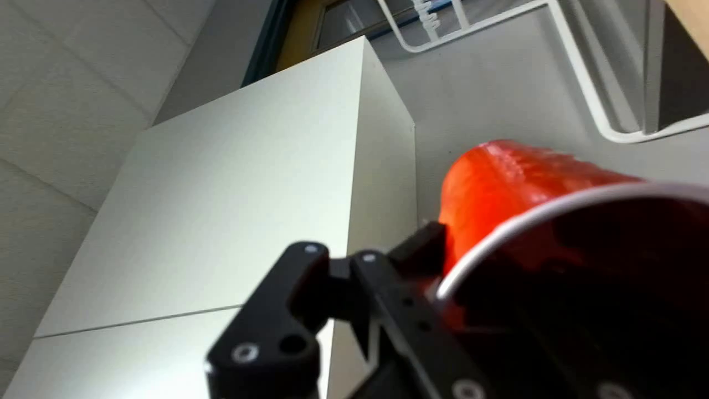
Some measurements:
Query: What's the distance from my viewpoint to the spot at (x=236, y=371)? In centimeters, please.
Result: ~8.0 cm
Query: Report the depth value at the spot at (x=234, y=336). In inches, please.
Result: ~3.6 in
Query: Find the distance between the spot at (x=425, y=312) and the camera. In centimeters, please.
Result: ~9.4 cm
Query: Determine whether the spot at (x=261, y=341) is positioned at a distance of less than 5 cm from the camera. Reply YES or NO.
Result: NO
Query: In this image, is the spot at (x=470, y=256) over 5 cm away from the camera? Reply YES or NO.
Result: YES
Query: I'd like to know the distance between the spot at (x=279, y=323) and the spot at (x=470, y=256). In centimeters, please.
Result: ~5.1 cm
